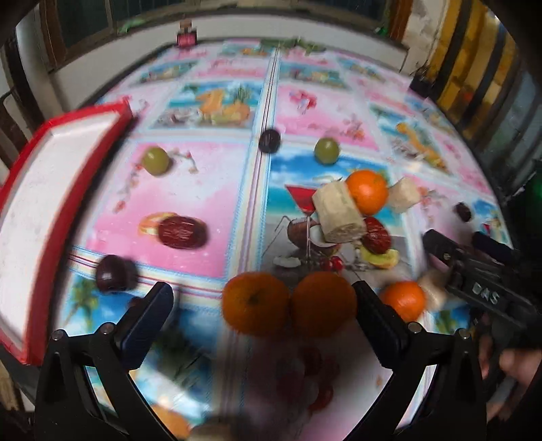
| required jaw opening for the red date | 2.1 centimetres. |
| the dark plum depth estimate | 10.3 centimetres. |
